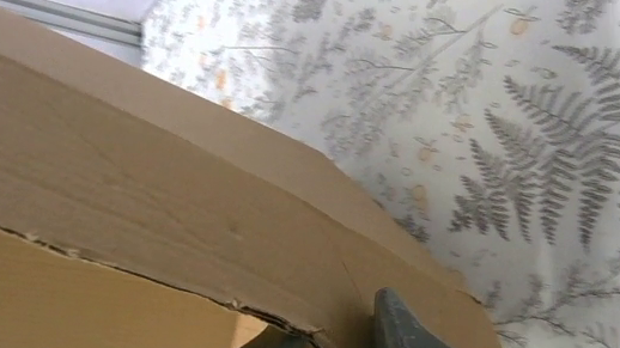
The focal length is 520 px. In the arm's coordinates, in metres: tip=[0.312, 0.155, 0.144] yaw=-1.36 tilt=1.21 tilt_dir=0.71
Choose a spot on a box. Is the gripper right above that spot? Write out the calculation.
Box: pixel (80, 217)
Where the gripper would land: (352, 298)
Offset right in the picture ≈ 0.003 m
Offset up in the picture ≈ 0.018 m
Picture right, in the arm's axes = (cos(yaw), sin(yaw)) = (cos(-1.36), sin(-1.36)) = (0.209, -0.978)
Picture up, in the arm's axes = (-sin(yaw), cos(yaw)) = (0.978, 0.209)
Move = offset right × picture right + offset up × picture up = 0.003 × (0.209, -0.978) + 0.018 × (0.978, 0.209) = (0.018, 0.001) m
New position = tip + move = (0.312, 0.155) + (0.018, 0.001) = (0.330, 0.156) m
Length of the move = √(0.018² + 0.001²) = 0.018 m
Lined up (within 0.02 m)? 0.018 < 0.02, so yes
